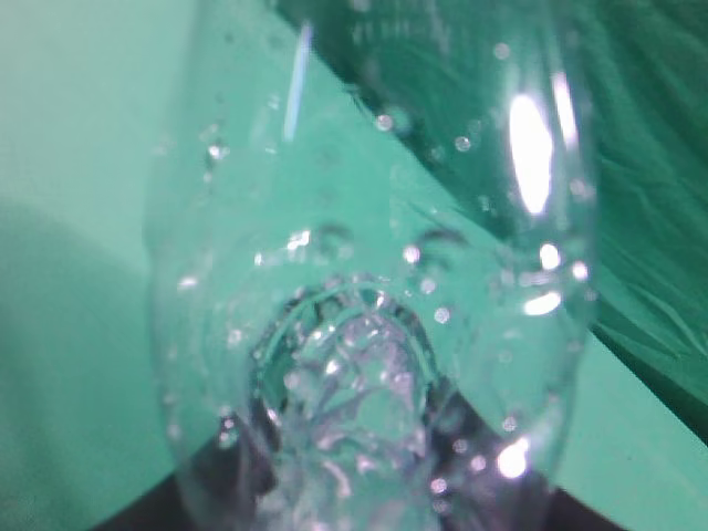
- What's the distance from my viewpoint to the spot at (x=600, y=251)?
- The camera is 374 mm from the spot at (x=600, y=251).
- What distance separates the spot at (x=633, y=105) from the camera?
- 327 mm, roughly.
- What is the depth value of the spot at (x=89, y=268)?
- Looks like 271 mm.
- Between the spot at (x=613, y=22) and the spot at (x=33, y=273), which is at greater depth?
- It's the spot at (x=613, y=22).
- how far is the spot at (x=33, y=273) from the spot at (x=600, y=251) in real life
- I'd say 340 mm.
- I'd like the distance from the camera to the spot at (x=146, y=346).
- That's 262 mm.
